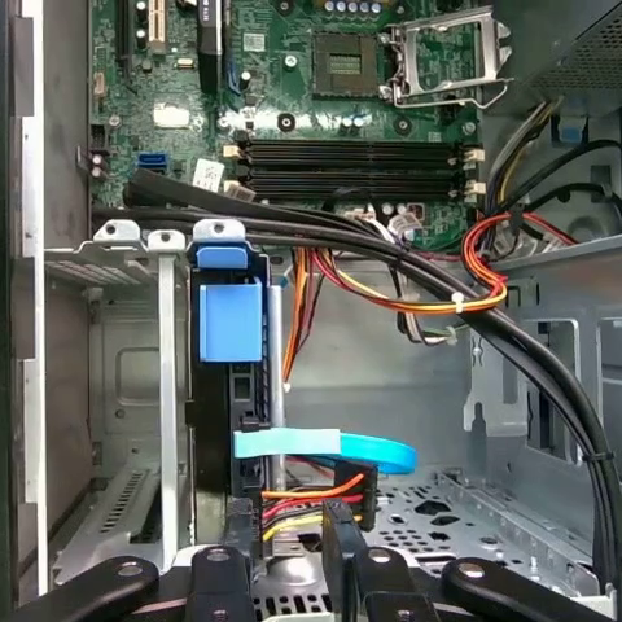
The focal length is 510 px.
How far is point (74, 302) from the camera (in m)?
0.287
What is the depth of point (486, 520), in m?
0.263
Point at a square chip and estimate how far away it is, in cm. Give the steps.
Location: (344, 57)
Opposite edges: (314, 65), (376, 65)
Apparent size = 376 - 314 = 62 px
Actual size: about 4.0 cm
Depth = focal length * actual size / apparent size = 510 * 4.0 / 62 = 32.9 cm
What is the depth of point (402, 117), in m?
0.325
